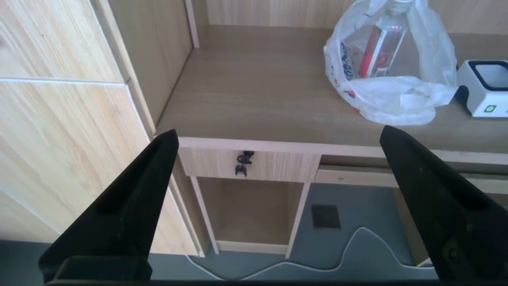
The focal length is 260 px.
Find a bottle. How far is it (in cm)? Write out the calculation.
Pixel: (390, 26)
Edges: (370, 32), (400, 44)
Span in pixels = √((400 - 370)² + (44 - 32)²) = 32 px
Real span ≈ 5.7 cm
Depth = focal length · real span / span in pixels = 260 · 5.7 / 32 = 46.3 cm
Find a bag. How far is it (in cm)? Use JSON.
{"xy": [395, 99], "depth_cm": 45.0}
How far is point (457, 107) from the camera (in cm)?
54.1
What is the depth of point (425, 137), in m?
0.492
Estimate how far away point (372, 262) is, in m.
1.003
